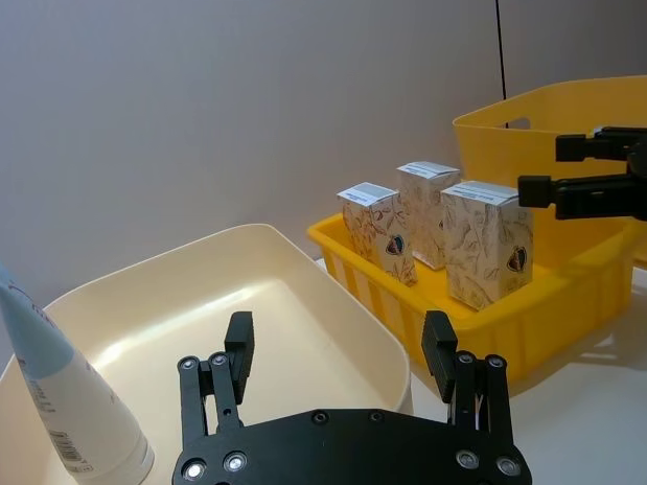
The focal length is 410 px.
> From the spot at pixel (531, 421), how far is the spot at pixel (25, 187)? Measure in inches.
About 18.3 inches
> If you measured from the camera, would the spot at pixel (25, 187) or the spot at pixel (627, 403) be closer?
The spot at pixel (627, 403)
> What depth does the camera see the spot at pixel (356, 218) at? Measure in inches.
About 15.3 inches
